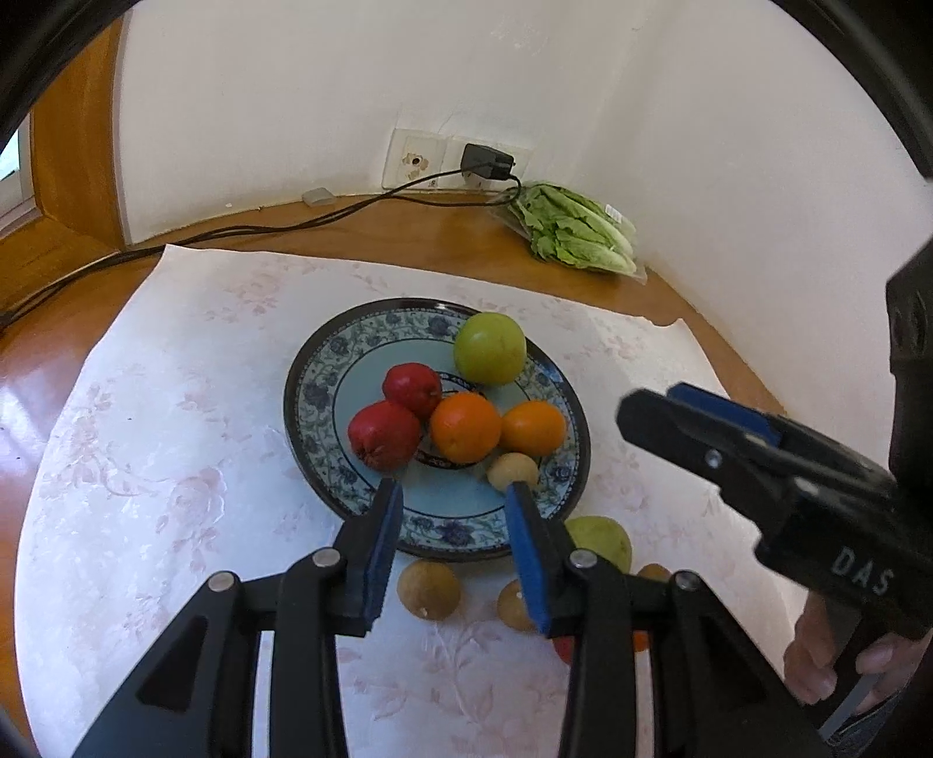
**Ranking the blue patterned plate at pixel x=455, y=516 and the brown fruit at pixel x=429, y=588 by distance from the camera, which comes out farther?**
The blue patterned plate sits farther back.

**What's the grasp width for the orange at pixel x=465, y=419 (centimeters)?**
3 centimeters, roughly.

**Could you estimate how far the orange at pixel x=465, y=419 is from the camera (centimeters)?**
Looks like 17 centimeters.

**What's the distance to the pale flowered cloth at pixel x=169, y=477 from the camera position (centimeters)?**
Roughly 14 centimeters.

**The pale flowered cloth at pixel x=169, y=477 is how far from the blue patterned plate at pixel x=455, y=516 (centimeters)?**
roughly 15 centimeters

